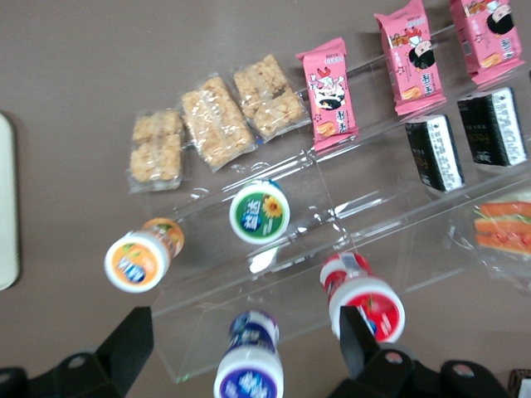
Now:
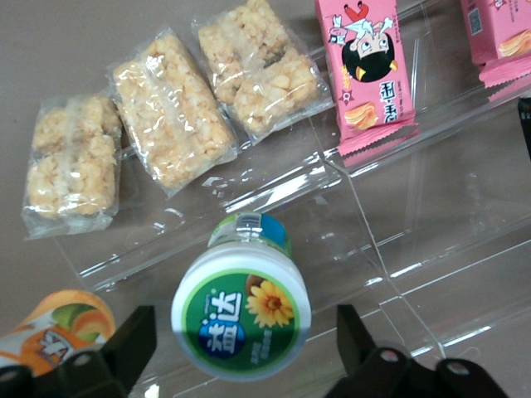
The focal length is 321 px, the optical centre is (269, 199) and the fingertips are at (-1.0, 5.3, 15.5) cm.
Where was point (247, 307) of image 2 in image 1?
[262, 208]
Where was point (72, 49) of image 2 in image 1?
[155, 81]
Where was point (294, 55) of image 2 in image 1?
[290, 93]
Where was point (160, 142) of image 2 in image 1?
[209, 139]
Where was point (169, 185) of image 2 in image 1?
[214, 164]
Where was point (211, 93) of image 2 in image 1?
[241, 112]
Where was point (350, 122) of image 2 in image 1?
[319, 132]
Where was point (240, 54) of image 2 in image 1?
[258, 90]
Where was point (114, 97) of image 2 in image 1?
[181, 111]
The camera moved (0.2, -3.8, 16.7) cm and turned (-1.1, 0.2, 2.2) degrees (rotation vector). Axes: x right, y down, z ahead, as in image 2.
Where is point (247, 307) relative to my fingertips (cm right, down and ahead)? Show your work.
In image 1: (262, 208)
Lens distortion: small
With the camera's turn undone = (262, 208) rotated by (1.1, -0.2, -2.2) degrees = (261, 202)
Disparity in y = 202 − 307 = -105 px
Pixels from centre = 202 − 199 = 3 px
Depth = (focal length × move down − pixels from centre × move ahead) / disparity = (321 × (-3.8) − 3 × 16.7) / (-105) = (-1219.8 − 50.1) / (-105) = -1269.9 / (-105) = 12.1 cm
Right of the camera = (x − centre x) × depth / focal length = (247 − 269) × 12.1 / 321 = -0.8 cm
Down from the camera = (y − centre y) × depth / focal length = (307 − 199) × 12.1 / 321 = 4.1 cm
From the fingertips = (right, down, depth) − fingertips = (-0.8, 4.1, 12.1) − (-1.0, 5.3, 15.5) = (0.2, -1.2, -3.4) cm
Between the fingers? maybe
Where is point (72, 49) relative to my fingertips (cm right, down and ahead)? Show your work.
In image 1: (155, 81)
Lens distortion: small
With the camera's turn undone = (155, 81) rotated by (1.1, -0.2, -2.2) degrees = (148, 78)
Disparity in x = 148 − 72 = 76 px
Pixels from centre = 148 − 269 = -121 px
Depth = (focal length × move right − pixels from centre × move ahead) / disparity = (321 × 0.2 − (-121) × 16.7) / 76 = (64.2 − (-2020.7)) / 76 = 2084.9 / 76 = 27.4 cm
Right of the camera ≈ -17.0 cm
Down from the camera ≈ -13.0 cm
From the fingertips = (right, down, depth) − fingertips = (-17.0, -13.0, 27.4) − (-1.0, 5.3, 15.5) = (-16.0, -18.3, 11.9) cm
Between the fingers? no
